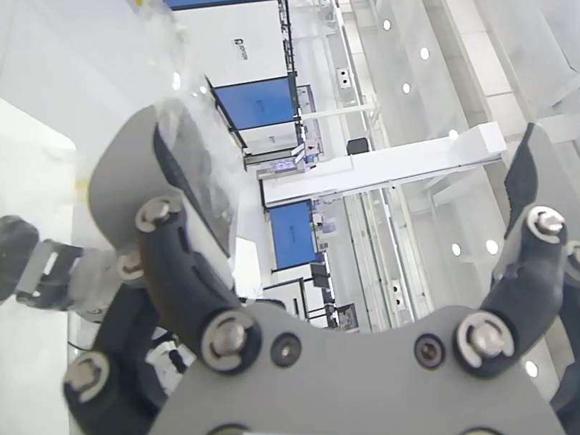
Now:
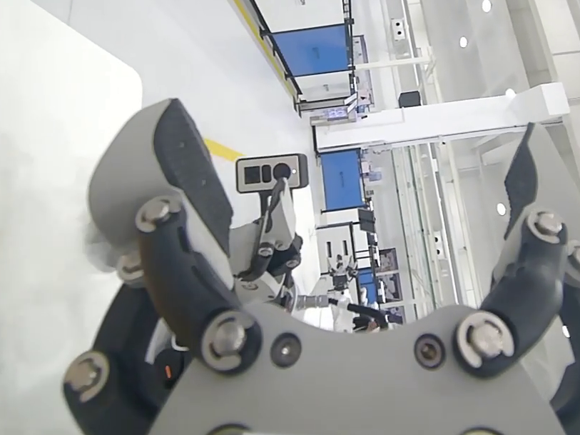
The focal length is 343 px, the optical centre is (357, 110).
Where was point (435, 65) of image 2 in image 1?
[380, 111]
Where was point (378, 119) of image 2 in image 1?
[327, 168]
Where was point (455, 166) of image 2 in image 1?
[407, 210]
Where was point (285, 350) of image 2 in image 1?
on the gripper
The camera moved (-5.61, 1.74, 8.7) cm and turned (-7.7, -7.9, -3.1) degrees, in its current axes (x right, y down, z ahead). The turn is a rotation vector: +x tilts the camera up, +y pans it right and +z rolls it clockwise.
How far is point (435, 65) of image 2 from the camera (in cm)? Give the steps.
Same point in image 1: (380, 111)
Lens distortion: small
With the camera's turn undone = (380, 111) rotated by (7.7, 7.9, 3.1) degrees = (430, 67)
Disparity in x = 430 - 435 = -5 px, too small to triangulate
Depth: about 662.3 cm
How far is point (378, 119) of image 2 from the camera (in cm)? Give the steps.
Same point in image 1: (327, 168)
Lens distortion: small
With the camera's turn undone = (327, 168) rotated by (7.7, 7.9, 3.1) degrees = (373, 121)
Disparity in x = 373 - 378 = -5 px, too small to triangulate
Depth: about 618.2 cm
